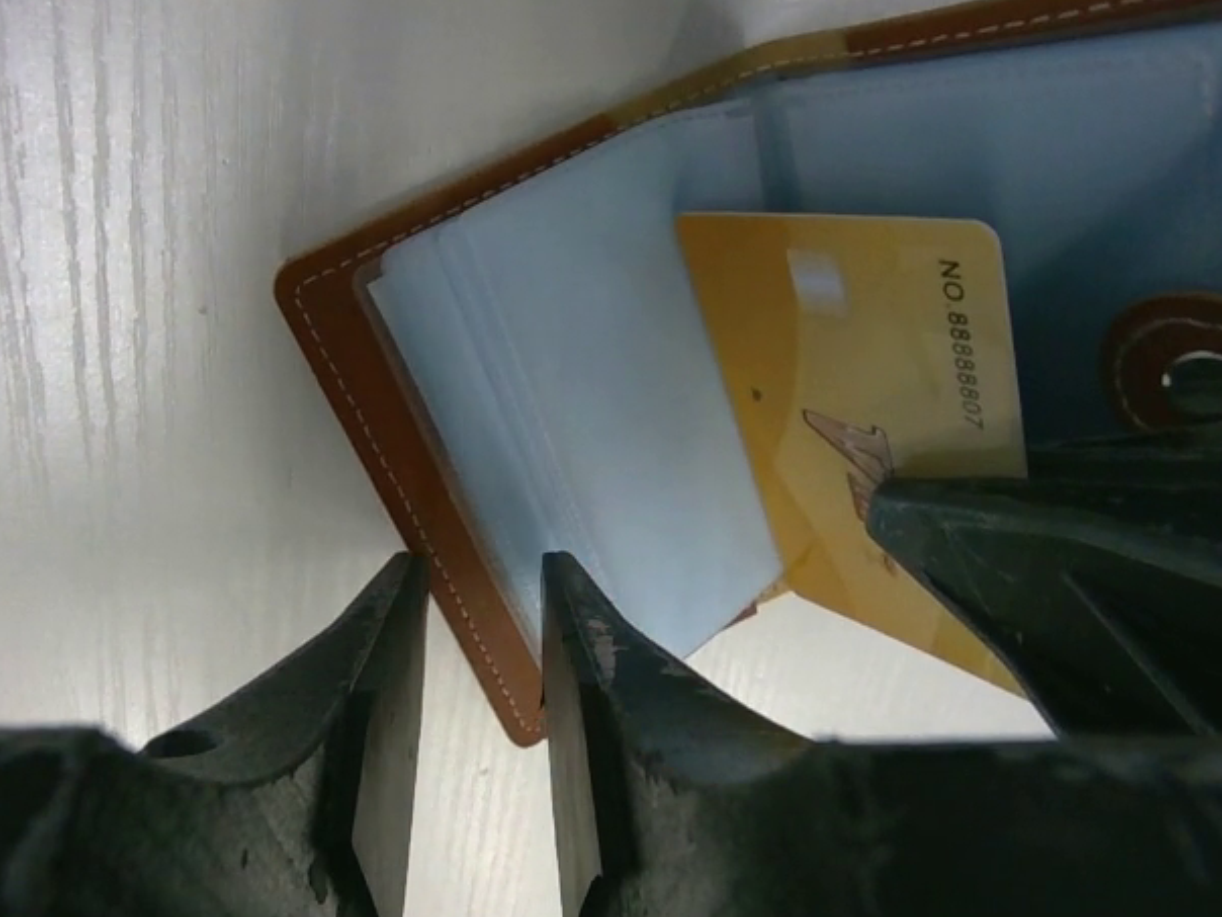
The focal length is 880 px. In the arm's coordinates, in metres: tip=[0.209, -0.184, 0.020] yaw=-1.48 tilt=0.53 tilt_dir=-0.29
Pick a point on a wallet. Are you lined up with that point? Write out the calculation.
Wallet: at (1095, 114)
Spot straight below the gripper: (473, 551)
Gap right in the image ~ 0.062 m
Gap up in the image ~ 0.073 m
Image right, in the arm's axes = (cos(yaw), sin(yaw)) = (cos(-1.48), sin(-1.48)) = (0.091, -0.996)
Image up, in the arm's axes = (-sin(yaw), cos(yaw)) = (0.996, 0.091)
Move = gap right * image right + gap up * image up = 0.062 * (0.091, -0.996) + 0.073 * (0.996, 0.091) = (0.078, -0.055) m
Goal = tip + move = (0.209, -0.184) + (0.078, -0.055) = (0.287, -0.239) m
Length of the move = sqrt(0.078**2 + (-0.055)**2) = 0.095 m
Lined up (within 0.02 m)? 0.095 >= 0.02, so no
